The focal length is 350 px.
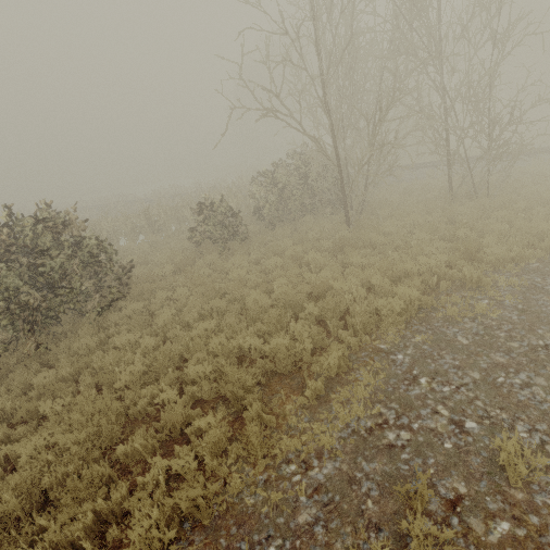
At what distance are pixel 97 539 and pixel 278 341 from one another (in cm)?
378

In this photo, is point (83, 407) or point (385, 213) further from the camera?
point (385, 213)

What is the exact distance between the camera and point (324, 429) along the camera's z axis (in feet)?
16.3

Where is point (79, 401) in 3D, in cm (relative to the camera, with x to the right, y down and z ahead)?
(-342, 224, 644)

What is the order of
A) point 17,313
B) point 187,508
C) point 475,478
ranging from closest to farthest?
point 475,478 → point 187,508 → point 17,313

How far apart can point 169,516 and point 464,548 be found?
10.9 ft

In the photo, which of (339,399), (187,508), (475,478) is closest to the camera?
(475,478)

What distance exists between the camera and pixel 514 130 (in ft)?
39.5

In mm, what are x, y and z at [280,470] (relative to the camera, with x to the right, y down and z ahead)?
(99, 2656, 4746)

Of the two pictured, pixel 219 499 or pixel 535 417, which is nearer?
pixel 219 499

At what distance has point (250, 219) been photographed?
17.8 m

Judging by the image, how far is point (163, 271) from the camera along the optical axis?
1269cm

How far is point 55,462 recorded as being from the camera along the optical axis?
5.49 meters

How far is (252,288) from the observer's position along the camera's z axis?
10.6m

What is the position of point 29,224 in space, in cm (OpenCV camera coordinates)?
(-635, -132, 959)

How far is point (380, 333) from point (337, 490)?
3560mm

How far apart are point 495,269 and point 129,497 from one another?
9202mm

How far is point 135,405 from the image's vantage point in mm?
6638

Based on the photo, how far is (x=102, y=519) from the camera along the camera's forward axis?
4685 millimetres

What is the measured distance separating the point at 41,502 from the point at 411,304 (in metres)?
7.22

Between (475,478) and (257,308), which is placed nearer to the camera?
(475,478)

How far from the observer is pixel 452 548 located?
3.25m
